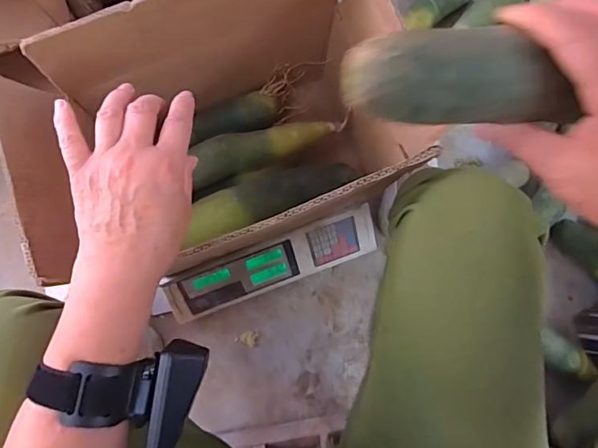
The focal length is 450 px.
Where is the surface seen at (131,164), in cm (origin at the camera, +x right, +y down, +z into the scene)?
(-11.0, -3.9, 28.9)

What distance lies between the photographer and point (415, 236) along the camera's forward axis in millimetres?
378

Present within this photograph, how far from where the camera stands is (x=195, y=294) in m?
0.698

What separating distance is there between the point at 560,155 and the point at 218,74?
16.10 inches

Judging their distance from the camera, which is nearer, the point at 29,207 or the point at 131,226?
the point at 131,226

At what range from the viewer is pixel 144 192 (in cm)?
28.9

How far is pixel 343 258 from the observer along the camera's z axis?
2.468ft

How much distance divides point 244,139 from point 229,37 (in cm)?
12.8

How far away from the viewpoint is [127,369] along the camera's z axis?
29.6cm

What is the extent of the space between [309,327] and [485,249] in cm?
46.2

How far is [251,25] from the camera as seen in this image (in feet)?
1.609

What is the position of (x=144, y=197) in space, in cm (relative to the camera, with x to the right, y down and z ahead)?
(-10.1, -1.8, 29.0)

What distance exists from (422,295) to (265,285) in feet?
1.293

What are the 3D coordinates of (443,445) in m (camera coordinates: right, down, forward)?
(0.109, 0.167, 0.365)

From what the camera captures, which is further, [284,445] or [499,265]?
[284,445]

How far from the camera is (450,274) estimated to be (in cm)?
35.8

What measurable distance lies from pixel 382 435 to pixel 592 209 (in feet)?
0.903

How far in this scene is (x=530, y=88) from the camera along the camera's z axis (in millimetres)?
238

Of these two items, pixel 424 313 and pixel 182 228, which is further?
pixel 424 313

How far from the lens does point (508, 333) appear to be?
356 millimetres

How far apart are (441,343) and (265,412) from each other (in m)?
0.475

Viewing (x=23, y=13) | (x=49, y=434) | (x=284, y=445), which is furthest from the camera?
(x=284, y=445)

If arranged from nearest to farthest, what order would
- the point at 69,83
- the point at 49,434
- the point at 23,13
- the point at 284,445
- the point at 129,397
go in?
the point at 49,434 → the point at 129,397 → the point at 69,83 → the point at 23,13 → the point at 284,445
